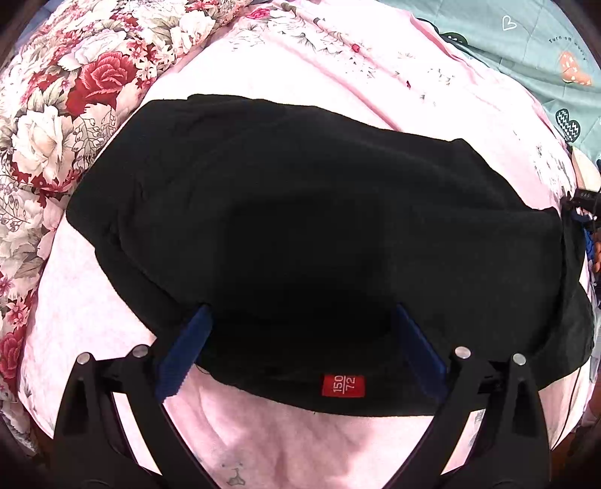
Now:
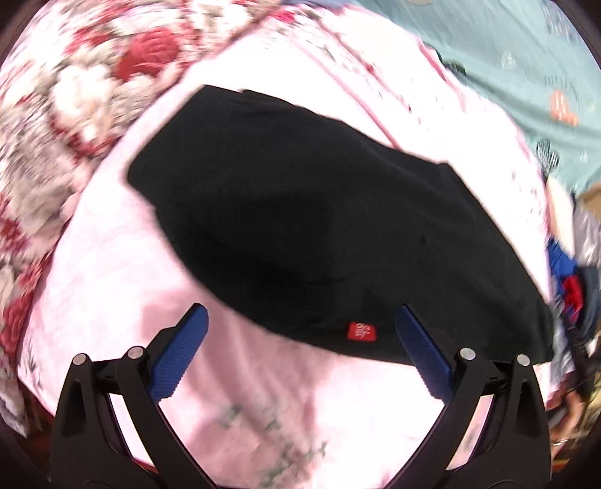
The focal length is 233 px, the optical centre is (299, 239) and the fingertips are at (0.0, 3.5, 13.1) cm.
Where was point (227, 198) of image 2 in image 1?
[169, 222]
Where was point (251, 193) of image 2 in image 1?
[198, 211]
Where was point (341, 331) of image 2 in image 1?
[315, 385]
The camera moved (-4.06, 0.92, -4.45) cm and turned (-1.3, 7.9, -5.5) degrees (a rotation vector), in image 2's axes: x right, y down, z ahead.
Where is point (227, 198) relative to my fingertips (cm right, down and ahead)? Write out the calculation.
Match in image 1: (169, 222)
Lens distortion: too large to triangulate
Estimated depth: about 15.1 cm
Right of the camera: about -4.9 cm
Down from the camera: about -2.8 cm
From the fingertips = (right, down, depth) - fingertips = (-4.9, -2.8, 15.1) - (0.0, 3.5, 13.1) = (-4.9, -6.3, 2.0) cm
Would the fingertips close on that exact spot? no
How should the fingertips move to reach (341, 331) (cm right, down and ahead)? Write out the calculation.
Match in image 1: (315, 385)
Lens distortion: significant, but it mostly cancels in the depth
Corrected for the turn = (315, 385) rotated by (1.3, -7.9, 5.5) degrees = (269, 378)
Disparity in x = 269 - 341 = -72 px
Pixels from centre = 269 - 299 = -30 px
Depth = (focal length * move right - pixels from centre * move ahead) / disparity = (233 * (-4.06) - (-30) * (-4.45)) / (-72) = (-945.98 - 133.5) / (-72) = -1079.48 / (-72) = 15.0 cm
Right of the camera: about 2.9 cm
Down from the camera: about 6.3 cm
From the fingertips = (right, down, depth) - fingertips = (2.9, 6.3, 15.0) - (0.0, 3.5, 13.1) = (2.9, 2.8, 1.9) cm
Would the fingertips close on that exact spot? no
